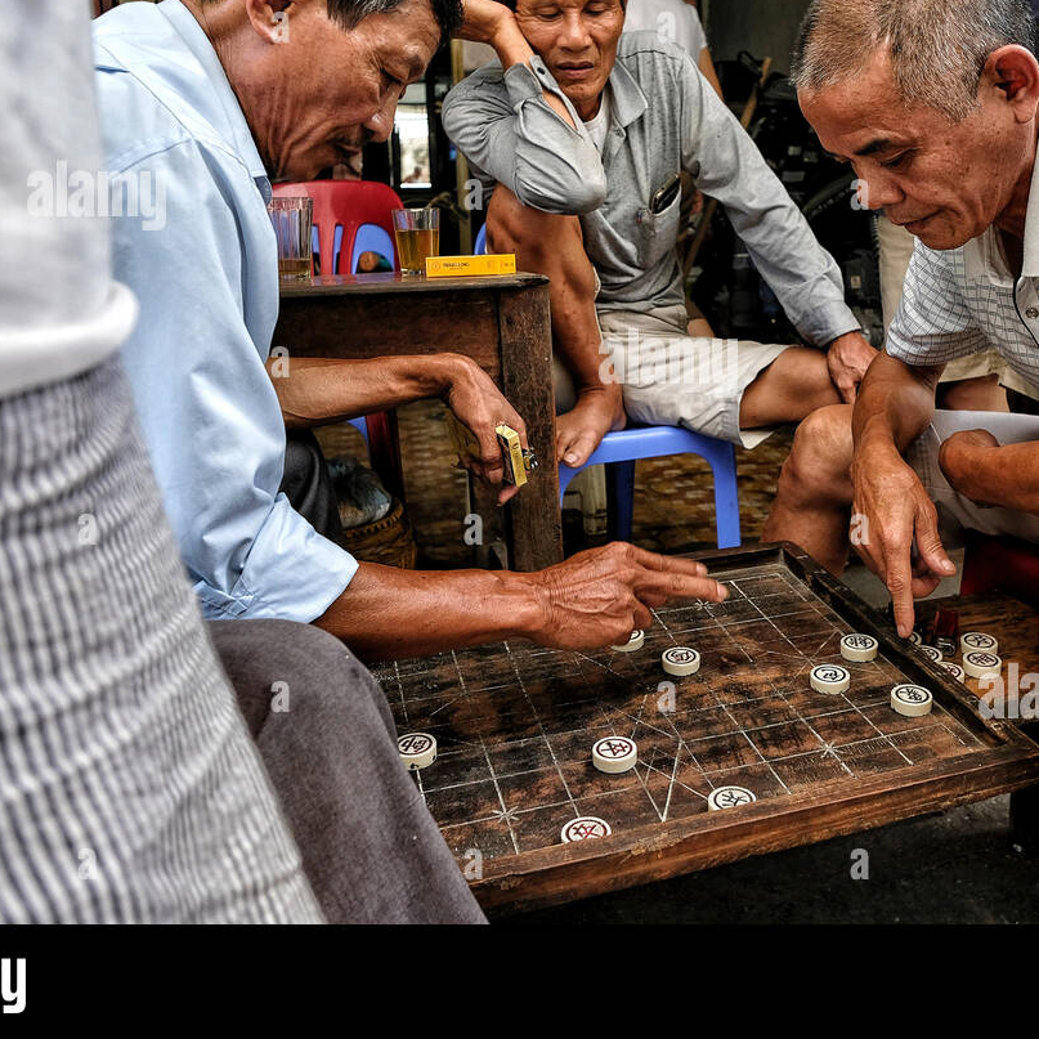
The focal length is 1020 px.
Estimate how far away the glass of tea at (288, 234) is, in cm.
257.0
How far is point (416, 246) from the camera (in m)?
2.820
